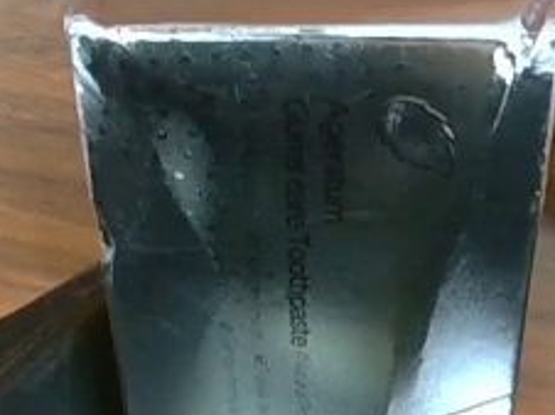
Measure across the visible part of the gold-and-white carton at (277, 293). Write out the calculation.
True size ~ 4.3 cm
Edge pixels: (106, 284), (525, 308)
Size in pixels = sqrt((525 - 106)**2 + (308 - 284)**2) = 420 px
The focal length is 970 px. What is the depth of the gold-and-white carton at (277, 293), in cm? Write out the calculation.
Depth = focal length * true size / size in pixels = 970 * 4.3 / 420 = 9.9 cm
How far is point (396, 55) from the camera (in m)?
0.085
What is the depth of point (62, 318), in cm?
10.6
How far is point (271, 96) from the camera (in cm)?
8.6
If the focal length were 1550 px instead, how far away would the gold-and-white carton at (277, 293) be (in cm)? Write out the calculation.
Depth = focal length * true size / size in pixels = 1550 * 4.3 / 420 = 15.9 cm
